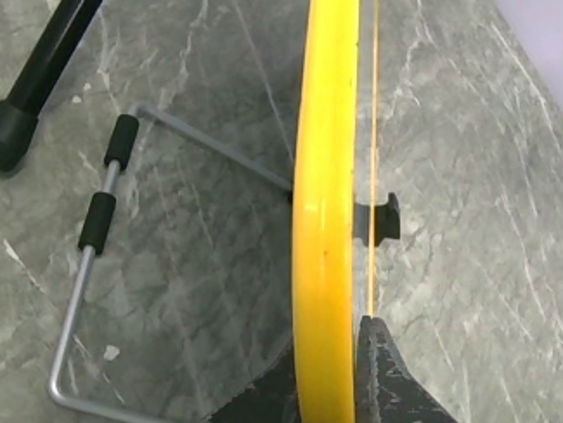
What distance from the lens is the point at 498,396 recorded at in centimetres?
43.7

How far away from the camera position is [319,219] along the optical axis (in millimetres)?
72

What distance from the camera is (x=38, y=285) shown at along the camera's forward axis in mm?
285

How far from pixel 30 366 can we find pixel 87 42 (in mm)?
165

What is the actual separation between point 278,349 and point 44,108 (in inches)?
6.14

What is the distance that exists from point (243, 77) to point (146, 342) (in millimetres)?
180

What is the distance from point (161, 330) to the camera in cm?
30.9

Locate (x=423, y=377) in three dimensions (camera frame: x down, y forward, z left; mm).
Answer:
(100, 400, -86)

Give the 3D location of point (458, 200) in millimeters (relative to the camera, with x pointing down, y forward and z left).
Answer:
(-9, 505, -135)

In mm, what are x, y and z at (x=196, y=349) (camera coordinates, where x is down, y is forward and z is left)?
(63, 315, 38)

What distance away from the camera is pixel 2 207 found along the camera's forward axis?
29.1cm

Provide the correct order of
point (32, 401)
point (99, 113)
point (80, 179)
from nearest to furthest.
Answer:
point (32, 401) < point (80, 179) < point (99, 113)

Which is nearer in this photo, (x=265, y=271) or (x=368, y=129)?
(x=265, y=271)

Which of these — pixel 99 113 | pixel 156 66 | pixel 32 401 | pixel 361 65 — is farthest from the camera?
pixel 361 65

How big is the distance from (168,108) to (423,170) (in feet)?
0.676

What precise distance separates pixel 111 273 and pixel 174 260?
0.032 metres

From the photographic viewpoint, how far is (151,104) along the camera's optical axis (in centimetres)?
35.8

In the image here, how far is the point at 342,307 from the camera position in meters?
0.074

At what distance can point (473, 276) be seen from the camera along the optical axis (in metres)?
0.478

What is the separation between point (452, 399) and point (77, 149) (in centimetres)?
25.8

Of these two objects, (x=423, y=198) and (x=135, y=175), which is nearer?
(x=135, y=175)

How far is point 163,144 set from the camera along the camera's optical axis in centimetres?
35.4
